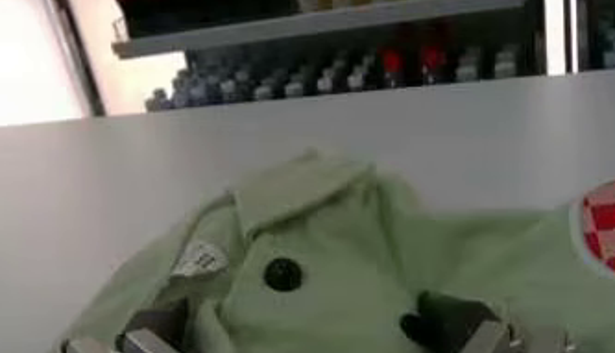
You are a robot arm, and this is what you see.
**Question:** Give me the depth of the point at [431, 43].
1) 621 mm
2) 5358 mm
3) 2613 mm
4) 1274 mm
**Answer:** 4

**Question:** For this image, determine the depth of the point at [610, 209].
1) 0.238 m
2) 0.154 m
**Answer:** 1

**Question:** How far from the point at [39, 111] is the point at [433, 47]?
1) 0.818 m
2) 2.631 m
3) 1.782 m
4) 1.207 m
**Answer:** 3

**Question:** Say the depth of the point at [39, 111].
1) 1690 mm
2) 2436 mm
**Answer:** 2

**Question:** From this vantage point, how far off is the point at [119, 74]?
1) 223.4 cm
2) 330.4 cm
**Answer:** 1

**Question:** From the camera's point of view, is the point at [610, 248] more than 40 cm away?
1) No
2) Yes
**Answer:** 1

